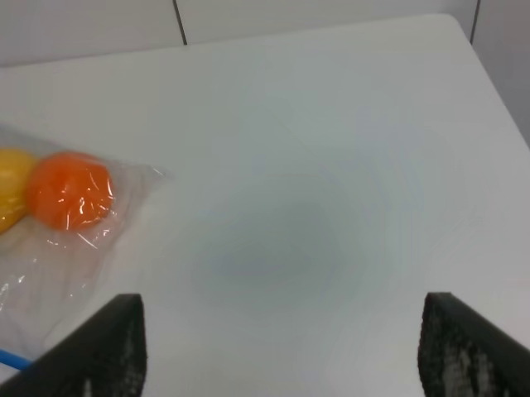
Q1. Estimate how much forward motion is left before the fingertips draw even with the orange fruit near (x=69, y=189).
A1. Around 35.2 centimeters forward.

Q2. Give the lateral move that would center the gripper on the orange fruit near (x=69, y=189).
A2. It comes to 18.9 centimeters left.

